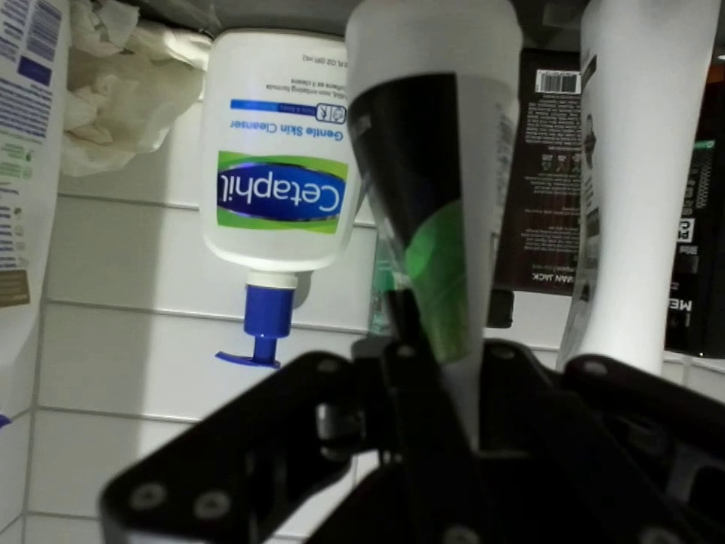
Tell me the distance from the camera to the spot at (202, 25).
13 inches

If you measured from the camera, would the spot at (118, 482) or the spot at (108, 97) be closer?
the spot at (118, 482)

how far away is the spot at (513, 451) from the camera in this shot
4 inches

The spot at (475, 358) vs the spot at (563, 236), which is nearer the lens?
the spot at (475, 358)

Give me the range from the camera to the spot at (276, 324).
14 inches

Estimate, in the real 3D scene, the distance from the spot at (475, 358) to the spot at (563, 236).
9 inches

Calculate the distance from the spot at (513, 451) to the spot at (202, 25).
12 inches

